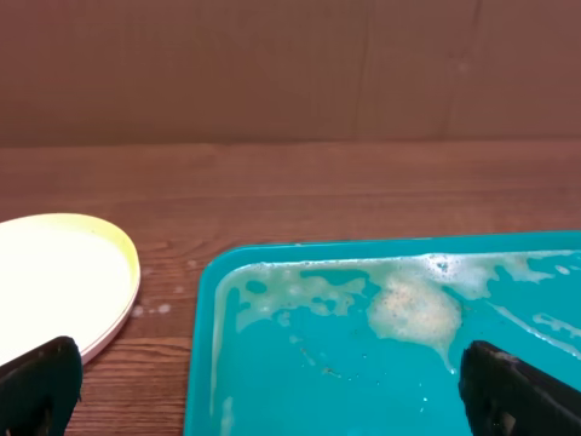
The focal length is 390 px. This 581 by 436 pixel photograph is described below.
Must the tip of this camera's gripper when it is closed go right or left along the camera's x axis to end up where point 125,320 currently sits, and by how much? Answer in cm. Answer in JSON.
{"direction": "left", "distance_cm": 12.7}

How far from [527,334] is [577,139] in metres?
0.492

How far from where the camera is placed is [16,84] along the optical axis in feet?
1.833

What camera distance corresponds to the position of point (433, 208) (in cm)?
46.3

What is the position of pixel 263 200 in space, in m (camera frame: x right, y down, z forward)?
(-0.033, -0.021, 0.469)

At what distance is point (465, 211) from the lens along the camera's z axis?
462 mm

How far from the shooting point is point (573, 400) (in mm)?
67

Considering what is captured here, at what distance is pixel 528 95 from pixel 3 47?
30.36 inches

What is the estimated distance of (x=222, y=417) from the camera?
0.243m

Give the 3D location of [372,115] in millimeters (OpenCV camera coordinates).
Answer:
(124, -156, 607)

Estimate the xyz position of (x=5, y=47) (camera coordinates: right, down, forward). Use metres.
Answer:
(-0.401, -0.239, 0.530)

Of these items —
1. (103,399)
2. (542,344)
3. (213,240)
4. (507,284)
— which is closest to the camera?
(103,399)

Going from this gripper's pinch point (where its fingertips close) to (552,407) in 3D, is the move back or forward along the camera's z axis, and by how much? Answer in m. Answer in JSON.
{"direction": "back", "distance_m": 0.027}

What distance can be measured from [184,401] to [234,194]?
273 millimetres

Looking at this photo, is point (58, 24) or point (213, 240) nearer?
point (213, 240)

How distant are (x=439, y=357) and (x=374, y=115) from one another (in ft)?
1.346

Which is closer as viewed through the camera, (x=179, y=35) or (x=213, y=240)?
(x=213, y=240)

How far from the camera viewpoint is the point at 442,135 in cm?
63.6

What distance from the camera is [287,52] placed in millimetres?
545

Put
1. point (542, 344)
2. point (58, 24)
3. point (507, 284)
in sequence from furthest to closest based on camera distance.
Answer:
point (58, 24) → point (507, 284) → point (542, 344)

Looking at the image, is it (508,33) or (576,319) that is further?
(508,33)

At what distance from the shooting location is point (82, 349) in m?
0.263

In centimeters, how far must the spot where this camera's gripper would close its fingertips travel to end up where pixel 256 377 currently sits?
19.0

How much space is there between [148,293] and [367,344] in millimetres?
187

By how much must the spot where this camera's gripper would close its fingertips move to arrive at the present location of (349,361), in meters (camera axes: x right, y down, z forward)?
(0.047, 0.068, 0.187)

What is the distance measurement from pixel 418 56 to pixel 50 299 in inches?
21.21

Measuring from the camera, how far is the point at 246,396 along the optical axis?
0.256m
